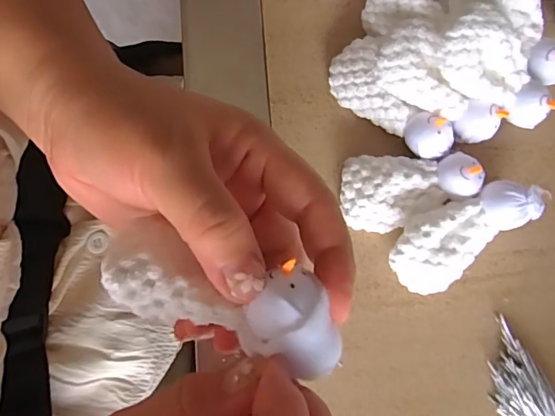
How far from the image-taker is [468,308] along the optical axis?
0.258 meters

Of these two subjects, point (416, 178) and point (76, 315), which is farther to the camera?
point (76, 315)

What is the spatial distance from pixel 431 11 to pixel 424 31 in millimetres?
14

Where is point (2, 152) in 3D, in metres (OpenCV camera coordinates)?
(-0.143, -0.030, 0.244)

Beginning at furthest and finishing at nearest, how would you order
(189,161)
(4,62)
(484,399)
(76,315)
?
(76,315) > (484,399) > (4,62) > (189,161)

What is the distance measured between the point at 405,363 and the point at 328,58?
0.178m

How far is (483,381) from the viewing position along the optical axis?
256 mm

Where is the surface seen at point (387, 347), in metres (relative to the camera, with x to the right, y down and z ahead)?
(0.060, 0.074, 0.260)

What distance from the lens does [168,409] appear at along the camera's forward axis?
152 mm

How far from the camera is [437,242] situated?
9.32 inches

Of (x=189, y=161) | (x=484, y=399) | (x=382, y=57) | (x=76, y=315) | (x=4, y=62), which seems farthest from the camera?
(x=76, y=315)

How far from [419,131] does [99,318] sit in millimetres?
216

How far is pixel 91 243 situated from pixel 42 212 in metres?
0.034

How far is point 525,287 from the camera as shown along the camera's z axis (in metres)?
0.258

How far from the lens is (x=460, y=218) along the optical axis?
235mm

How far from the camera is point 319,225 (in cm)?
16.5

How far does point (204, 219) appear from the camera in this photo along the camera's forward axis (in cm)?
14.4

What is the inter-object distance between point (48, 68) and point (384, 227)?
0.178 m

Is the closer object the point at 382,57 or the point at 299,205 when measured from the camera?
the point at 299,205

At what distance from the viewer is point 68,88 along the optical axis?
0.170 metres

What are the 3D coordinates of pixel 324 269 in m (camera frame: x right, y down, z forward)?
(0.016, 0.020, 0.160)

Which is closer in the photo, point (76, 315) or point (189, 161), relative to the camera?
point (189, 161)

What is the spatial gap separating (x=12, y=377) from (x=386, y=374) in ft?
0.682
